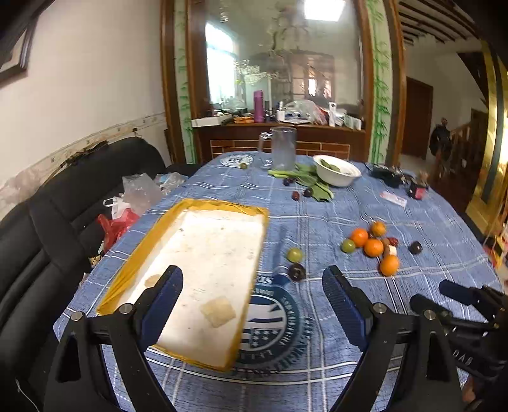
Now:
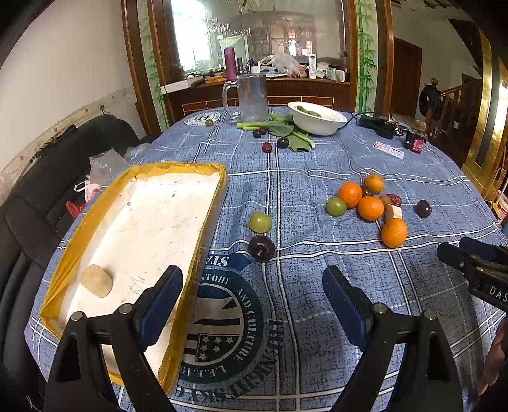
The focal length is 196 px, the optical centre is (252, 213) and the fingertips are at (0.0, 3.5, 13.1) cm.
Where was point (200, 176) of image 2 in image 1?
[245, 215]
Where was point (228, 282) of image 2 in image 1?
[273, 294]
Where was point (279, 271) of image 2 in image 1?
[308, 288]
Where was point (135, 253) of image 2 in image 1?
[193, 270]
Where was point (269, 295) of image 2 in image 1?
[302, 302]
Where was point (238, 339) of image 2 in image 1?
[281, 331]
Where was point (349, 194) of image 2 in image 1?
[358, 237]
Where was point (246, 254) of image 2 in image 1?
[286, 276]
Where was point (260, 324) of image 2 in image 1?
[297, 320]
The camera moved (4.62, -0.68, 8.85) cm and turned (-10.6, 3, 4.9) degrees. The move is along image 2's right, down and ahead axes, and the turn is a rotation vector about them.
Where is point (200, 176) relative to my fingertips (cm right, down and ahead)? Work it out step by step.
Match in image 1: (245, 215)
Lens distortion: too large to triangulate
Depth by eye ~ 29.9 cm
Right of the camera ~ -8.3 cm
Down from the camera ~ -6.0 cm
From the fingertips = (right, down, depth) - fingertips = (-8.3, -6.0, 29.9) - (0.0, 3.5, 13.1) = (-8.3, -9.5, 16.8) cm
Between the fingers? no
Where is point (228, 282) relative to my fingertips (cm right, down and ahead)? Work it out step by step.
Match in image 1: (273, 294)
Lens distortion: too large to triangulate
Depth by eye ~ 18.3 cm
Right of the camera ~ -2.4 cm
Down from the camera ~ 6.7 cm
From the fingertips = (right, down, depth) - fingertips = (-2.4, 6.7, 18.3) - (0.0, 3.5, 13.1) = (-2.4, 3.2, 5.2) cm
Between the fingers? no
